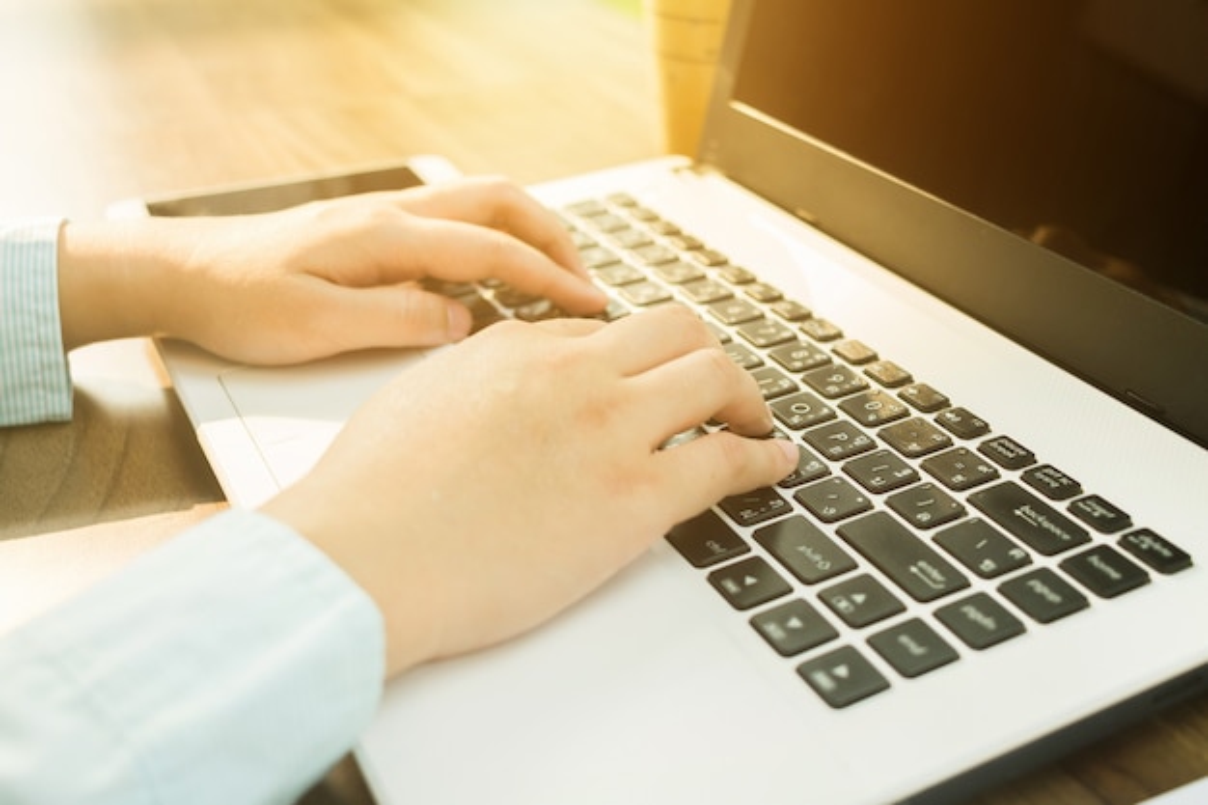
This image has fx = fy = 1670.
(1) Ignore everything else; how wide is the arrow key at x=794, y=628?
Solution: 1.4 centimeters or so.
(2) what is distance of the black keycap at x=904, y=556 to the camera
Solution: The black keycap at x=904, y=556 sits about 43.1 centimeters away.
